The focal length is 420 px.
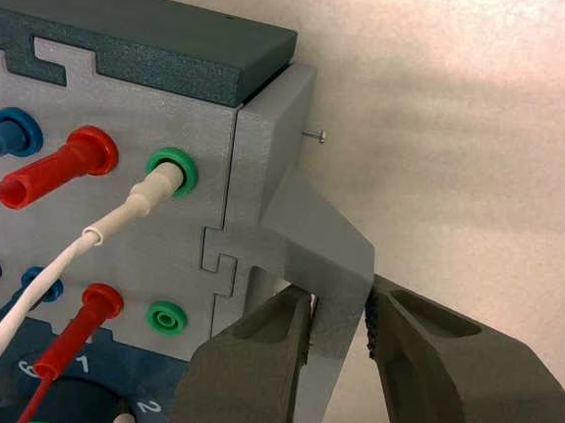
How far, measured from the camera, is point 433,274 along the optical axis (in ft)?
0.713

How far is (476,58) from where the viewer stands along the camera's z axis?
0.543 ft

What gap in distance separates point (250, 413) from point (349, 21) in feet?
0.505

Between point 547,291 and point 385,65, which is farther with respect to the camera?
point 547,291

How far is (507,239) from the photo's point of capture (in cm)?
19.9

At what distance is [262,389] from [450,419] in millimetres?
34

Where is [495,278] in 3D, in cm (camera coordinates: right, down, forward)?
(11.2, 3.5, 21.1)

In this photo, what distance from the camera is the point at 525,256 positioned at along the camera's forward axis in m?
0.201

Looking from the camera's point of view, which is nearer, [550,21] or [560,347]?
[550,21]

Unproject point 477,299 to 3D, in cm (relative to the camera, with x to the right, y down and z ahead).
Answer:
(10.6, 4.8, 21.9)

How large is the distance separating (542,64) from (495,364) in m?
0.139

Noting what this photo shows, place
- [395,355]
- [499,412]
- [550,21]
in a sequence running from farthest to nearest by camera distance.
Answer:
[550,21], [395,355], [499,412]

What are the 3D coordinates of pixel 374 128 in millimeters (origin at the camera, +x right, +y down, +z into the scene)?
(42, -38, 188)

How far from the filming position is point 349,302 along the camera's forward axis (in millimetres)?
115

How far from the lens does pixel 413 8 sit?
0.532 ft

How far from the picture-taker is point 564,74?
0.160m

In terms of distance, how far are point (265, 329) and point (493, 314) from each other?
17.8 cm

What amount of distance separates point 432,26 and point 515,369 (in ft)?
0.455

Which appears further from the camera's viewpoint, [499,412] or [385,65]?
[385,65]

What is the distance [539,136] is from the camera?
6.83 inches

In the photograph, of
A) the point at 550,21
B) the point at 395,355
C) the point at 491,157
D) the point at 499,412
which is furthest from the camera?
the point at 491,157

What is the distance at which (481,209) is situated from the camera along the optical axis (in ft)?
0.638

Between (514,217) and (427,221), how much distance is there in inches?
1.59
